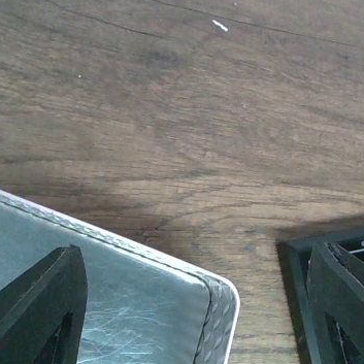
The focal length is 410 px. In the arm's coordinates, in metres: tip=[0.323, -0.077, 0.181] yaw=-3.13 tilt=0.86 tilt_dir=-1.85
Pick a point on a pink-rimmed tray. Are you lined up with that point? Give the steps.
Pink-rimmed tray: at (132, 302)
Where the gripper would land, going straight down: (112, 279)
Offset right in the image ≈ 0.013 m
Offset up in the image ≈ -0.013 m
Image right, in the arm's axes = (cos(yaw), sin(yaw)) = (cos(-3.13), sin(-3.13)) = (-1.000, -0.012)
Image up, in the arm's axes = (-sin(yaw), cos(yaw)) = (0.012, -1.000)
Move = offset right × image right + offset up × image up = 0.013 × (-1.000, -0.012) + (-0.013) × (0.012, -1.000) = (-0.013, 0.013) m
Goal = tip + move = (0.323, -0.077) + (-0.013, 0.013) = (0.310, -0.064) m
Length of the move = √((-0.013)² + 0.013²) = 0.018 m
Lined up (within 0.02 m)? 0.018 < 0.02, so yes
